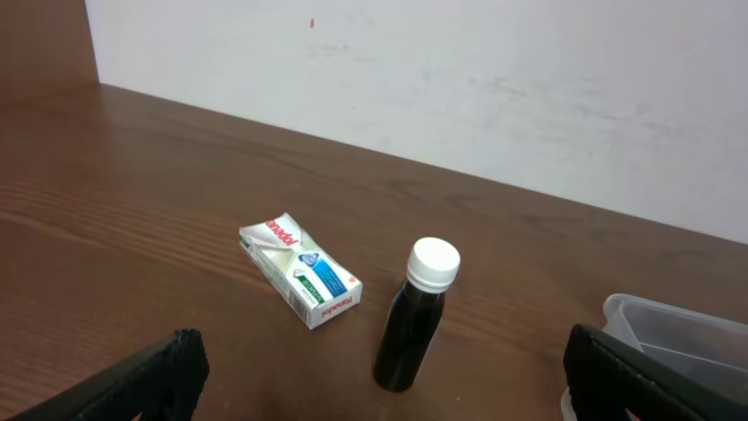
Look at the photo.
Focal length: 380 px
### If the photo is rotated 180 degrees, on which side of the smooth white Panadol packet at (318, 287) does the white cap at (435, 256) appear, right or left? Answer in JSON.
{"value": "left"}

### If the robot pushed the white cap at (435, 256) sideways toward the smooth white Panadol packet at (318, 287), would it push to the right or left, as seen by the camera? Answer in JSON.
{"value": "left"}

